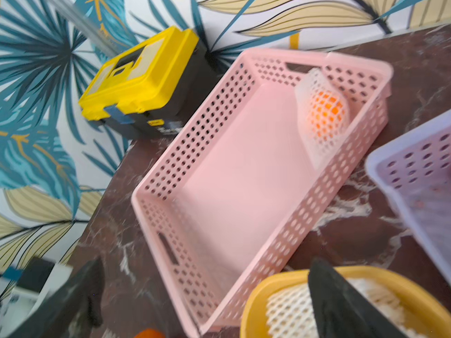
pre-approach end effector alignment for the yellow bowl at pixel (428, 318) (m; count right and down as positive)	[+0.16, +0.09]
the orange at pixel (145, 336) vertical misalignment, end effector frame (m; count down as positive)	+0.27
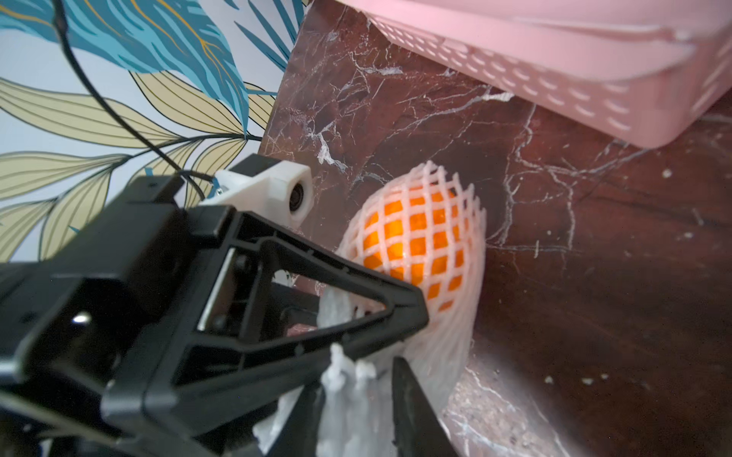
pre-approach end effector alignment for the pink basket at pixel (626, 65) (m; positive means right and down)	[+0.07, -0.09]
